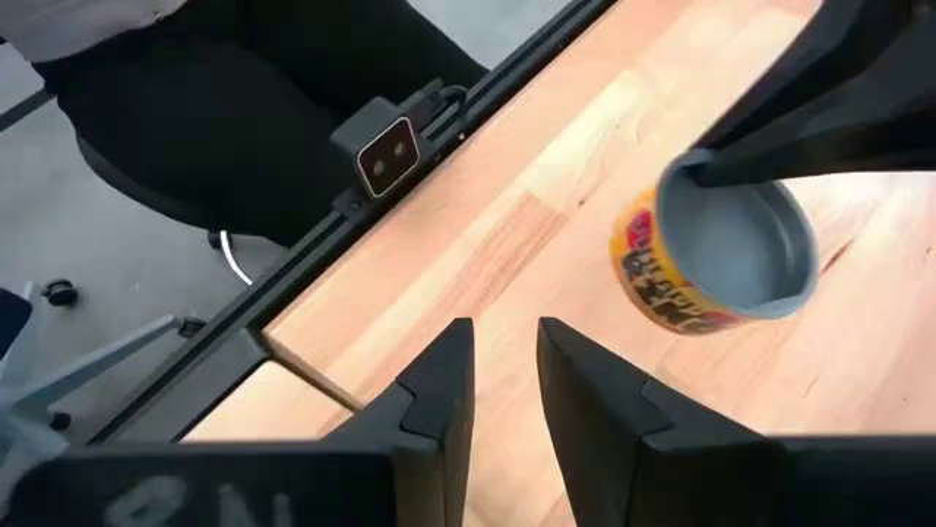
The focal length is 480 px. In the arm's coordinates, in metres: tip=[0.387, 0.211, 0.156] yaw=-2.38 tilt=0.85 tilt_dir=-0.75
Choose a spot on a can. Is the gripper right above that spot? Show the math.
Can: at (710, 246)
Spot straight below the gripper: (509, 440)
Error right in the image: about 0.074 m
Error up in the image: about 0.051 m
Image right, in the arm's axes = (cos(yaw), sin(yaw)) = (cos(-2.38), sin(-2.38)) = (-0.724, -0.690)
Image up, in the arm's axes = (-sin(yaw), cos(yaw)) = (0.690, -0.724)
Move = error right * image right + error up * image up = 0.074 * (-0.724, -0.690) + 0.051 * (0.690, -0.724) = (-0.018, -0.088) m
Target = tip + move = (0.387, 0.211) + (-0.018, -0.088) = (0.369, 0.123) m
Length of the move = sqrt((-0.018)^2 + (-0.088)^2) = 0.090 m
Lined up (within 0.02 m)? 0.090 >= 0.02, so no
